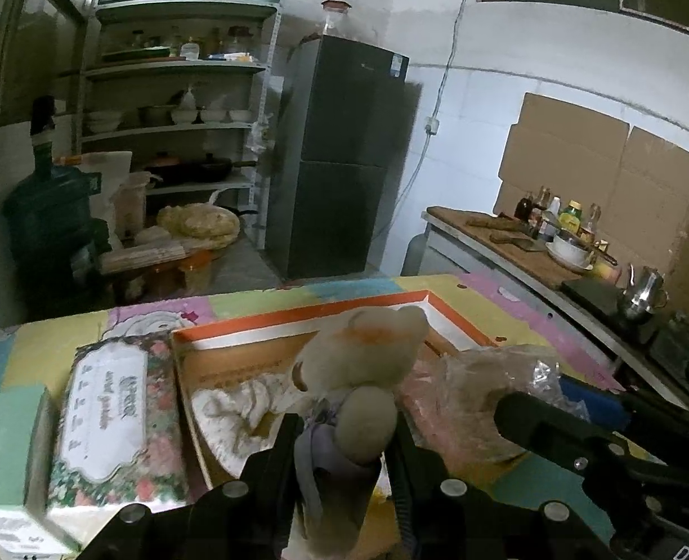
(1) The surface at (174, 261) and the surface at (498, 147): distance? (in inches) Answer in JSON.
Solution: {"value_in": 60.4}
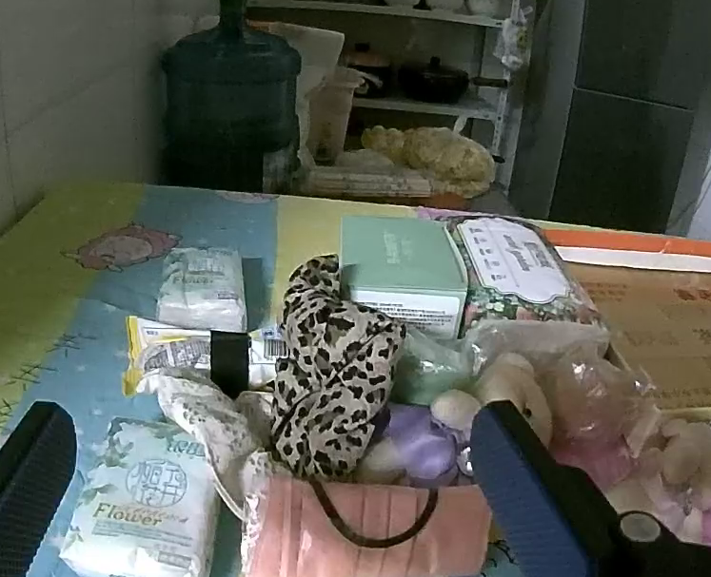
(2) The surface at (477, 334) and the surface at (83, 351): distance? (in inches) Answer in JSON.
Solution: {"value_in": 8.9}
